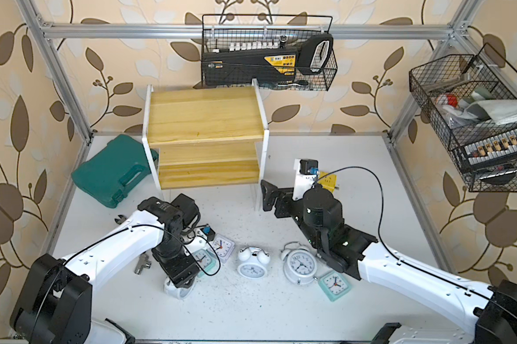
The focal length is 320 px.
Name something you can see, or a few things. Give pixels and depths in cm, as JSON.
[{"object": "black yellow box", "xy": [235, 66], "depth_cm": 84.6}, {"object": "white paper booklet", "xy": [501, 112], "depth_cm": 64.7}, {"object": "black handled tool", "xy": [309, 45], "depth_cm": 84.1}, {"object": "paint tube set box", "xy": [514, 143], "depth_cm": 66.8}]
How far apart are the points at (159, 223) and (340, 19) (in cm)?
77.1
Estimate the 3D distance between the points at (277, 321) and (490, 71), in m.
0.810
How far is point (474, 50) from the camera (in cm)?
85.6
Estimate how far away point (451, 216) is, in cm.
97.2
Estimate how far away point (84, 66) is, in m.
1.042
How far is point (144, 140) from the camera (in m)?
0.733
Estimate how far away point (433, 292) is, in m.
0.476
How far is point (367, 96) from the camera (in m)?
1.133
